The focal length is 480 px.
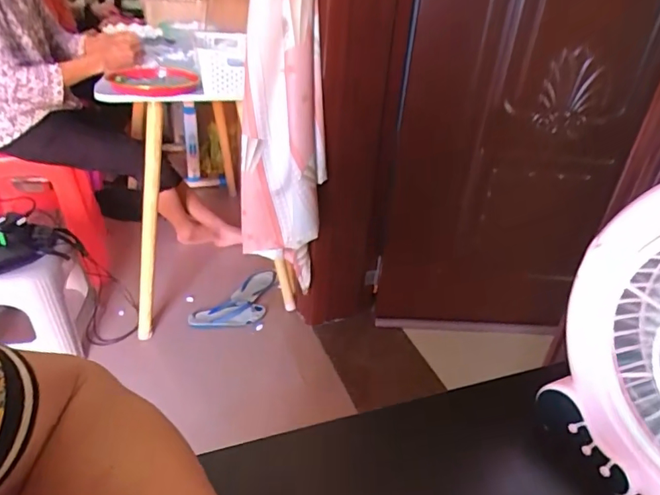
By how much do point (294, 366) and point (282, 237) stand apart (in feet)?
1.534

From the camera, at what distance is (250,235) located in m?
1.364

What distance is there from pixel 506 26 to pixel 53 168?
4.199 ft

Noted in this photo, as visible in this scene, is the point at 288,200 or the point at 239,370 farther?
the point at 239,370

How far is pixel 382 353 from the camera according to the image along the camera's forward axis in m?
1.544

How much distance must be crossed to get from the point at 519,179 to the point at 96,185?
73.04 inches

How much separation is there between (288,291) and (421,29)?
3.282 ft

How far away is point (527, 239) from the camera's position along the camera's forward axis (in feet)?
5.063

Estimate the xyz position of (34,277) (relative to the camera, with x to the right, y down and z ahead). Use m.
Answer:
(-0.754, 0.077, 1.277)

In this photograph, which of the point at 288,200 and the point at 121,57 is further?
the point at 121,57

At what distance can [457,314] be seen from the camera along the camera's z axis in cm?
170.1

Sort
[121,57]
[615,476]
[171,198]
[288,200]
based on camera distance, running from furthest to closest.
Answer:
[171,198]
[121,57]
[288,200]
[615,476]

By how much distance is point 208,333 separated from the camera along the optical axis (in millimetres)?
1554

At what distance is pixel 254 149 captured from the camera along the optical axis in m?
1.243

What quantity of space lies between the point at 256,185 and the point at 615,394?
107.3 cm

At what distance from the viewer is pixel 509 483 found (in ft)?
1.304

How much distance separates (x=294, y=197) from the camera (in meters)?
1.242

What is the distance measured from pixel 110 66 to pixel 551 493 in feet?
4.940

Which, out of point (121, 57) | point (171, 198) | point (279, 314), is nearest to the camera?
point (121, 57)

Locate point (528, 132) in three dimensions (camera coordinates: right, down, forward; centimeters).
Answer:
(54.4, -31.7, 128.2)

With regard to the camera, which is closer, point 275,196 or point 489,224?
point 275,196

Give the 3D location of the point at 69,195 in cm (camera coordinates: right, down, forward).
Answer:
(-82.3, -16.5, 157.9)

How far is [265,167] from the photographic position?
49.55 inches
